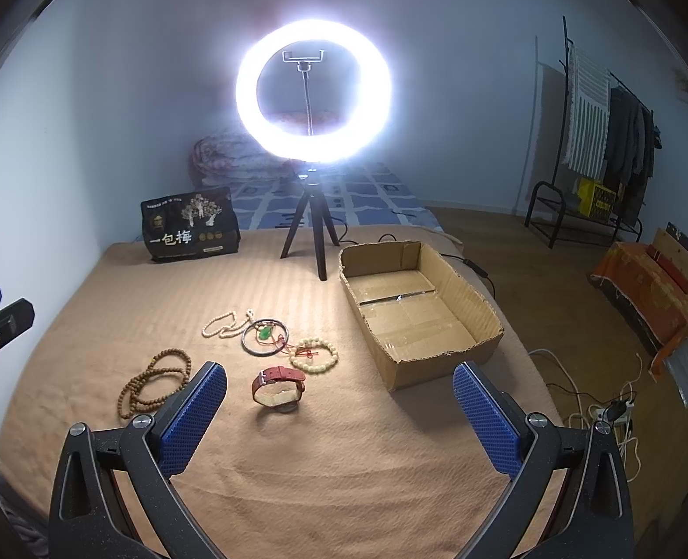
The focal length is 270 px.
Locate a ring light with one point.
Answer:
[313,87]

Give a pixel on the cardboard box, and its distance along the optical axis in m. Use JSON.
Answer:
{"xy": [436, 370], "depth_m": 0.290}

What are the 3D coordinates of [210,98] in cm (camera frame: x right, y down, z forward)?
(-75.2, -103.2, 113.9)

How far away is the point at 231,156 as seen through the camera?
106.2 centimetres

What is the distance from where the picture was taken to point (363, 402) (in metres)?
0.29

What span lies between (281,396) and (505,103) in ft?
6.89

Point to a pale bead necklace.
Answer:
(225, 325)

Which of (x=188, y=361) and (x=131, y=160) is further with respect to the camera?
(x=131, y=160)

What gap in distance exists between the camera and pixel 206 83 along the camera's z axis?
1051mm

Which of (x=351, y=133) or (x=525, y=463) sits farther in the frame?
(x=351, y=133)

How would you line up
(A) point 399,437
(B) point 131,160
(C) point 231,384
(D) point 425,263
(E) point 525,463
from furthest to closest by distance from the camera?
(B) point 131,160
(D) point 425,263
(C) point 231,384
(A) point 399,437
(E) point 525,463

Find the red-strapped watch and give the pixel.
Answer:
[279,387]

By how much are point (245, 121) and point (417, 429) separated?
1.725ft

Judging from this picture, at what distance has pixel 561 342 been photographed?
0.75 metres

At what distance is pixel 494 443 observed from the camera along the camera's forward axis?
66 millimetres

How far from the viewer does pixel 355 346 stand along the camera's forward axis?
0.37 m

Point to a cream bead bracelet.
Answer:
(313, 354)

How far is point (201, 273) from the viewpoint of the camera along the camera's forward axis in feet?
1.68

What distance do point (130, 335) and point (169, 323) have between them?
3.27 inches

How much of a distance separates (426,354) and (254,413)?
23.4 cm

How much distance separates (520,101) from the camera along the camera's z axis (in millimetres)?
1298

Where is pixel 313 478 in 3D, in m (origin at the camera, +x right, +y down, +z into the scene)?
(-0.030, 0.199, 0.216)

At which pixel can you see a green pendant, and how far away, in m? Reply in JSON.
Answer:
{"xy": [265, 333], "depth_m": 0.382}
